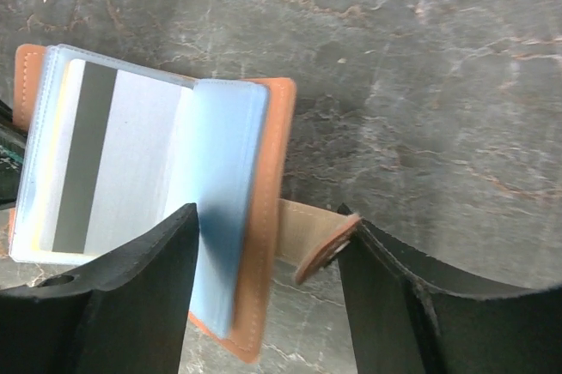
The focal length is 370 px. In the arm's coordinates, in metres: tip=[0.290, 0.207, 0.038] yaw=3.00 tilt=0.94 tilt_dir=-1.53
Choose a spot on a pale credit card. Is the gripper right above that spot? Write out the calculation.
Pale credit card: pixel (127, 164)
Where the gripper would land: (266, 210)
Offset right in the picture ~ -0.065 m
Offset up in the picture ~ 0.020 m
Picture right, in the arm's axes = (cos(yaw), sin(yaw)) = (cos(3.00), sin(3.00)) = (-0.990, 0.141)
Picture up, in the arm's axes = (-sin(yaw), cos(yaw)) = (-0.141, -0.990)
Move = offset right * picture right + offset up * picture up = -0.065 * (-0.990, 0.141) + 0.020 * (-0.141, -0.990) = (0.062, -0.029) m
Goal = tip + move = (0.290, 0.207) + (0.062, -0.029) = (0.352, 0.178) m
Distance to move = sqrt(0.062**2 + (-0.029)**2) = 0.068 m
Lined up (within 0.02 m)? 0.068 >= 0.02, so no
